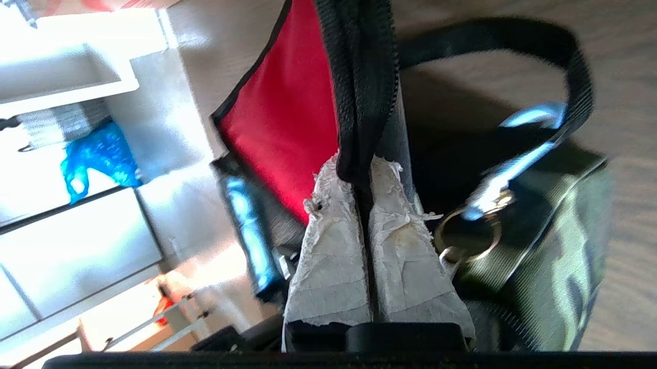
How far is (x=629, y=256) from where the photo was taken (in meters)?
0.24

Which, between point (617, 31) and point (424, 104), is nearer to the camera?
point (617, 31)

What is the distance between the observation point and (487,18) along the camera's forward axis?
248mm

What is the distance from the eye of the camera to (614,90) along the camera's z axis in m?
0.21

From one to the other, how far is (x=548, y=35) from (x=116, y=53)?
0.78 metres

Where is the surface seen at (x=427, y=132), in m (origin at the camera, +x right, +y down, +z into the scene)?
(0.095, -0.054, 0.327)

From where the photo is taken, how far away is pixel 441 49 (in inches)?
11.22

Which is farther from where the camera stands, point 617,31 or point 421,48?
point 421,48

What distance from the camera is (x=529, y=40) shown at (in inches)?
9.24

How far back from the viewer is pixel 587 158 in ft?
0.75

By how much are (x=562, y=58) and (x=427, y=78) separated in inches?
4.18

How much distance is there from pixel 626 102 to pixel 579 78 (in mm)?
31

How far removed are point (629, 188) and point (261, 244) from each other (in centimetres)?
31.7

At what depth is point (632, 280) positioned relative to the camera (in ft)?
0.80

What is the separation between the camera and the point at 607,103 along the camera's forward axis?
8.50 inches

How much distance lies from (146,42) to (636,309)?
93.1 cm

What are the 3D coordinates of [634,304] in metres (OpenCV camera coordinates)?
(0.229, 0.087, 0.251)

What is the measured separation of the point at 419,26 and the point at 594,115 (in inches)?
6.02

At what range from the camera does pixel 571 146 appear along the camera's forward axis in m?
0.24

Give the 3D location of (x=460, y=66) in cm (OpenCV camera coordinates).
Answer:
(10.9, -10.2, 27.8)
